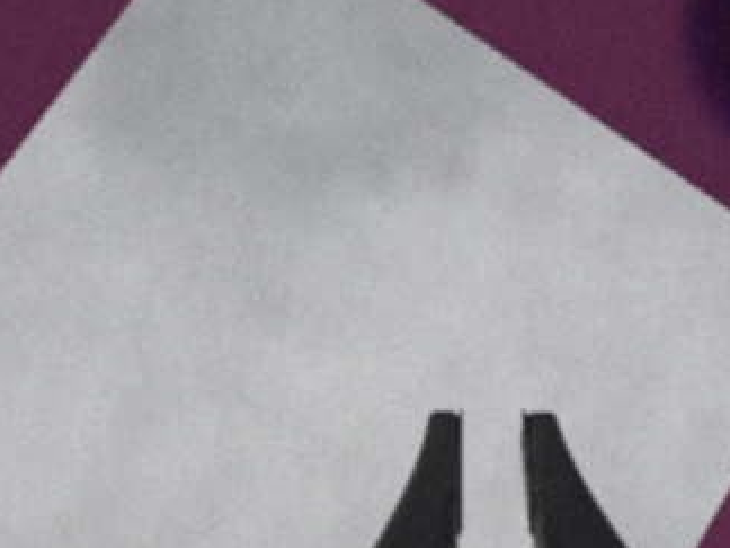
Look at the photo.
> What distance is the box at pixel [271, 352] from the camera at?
21.2cm
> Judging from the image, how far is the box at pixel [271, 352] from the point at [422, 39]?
11.2cm
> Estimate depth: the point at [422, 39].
21.4cm
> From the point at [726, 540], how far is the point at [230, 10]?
25.1cm
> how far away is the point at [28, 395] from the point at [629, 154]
20.2cm
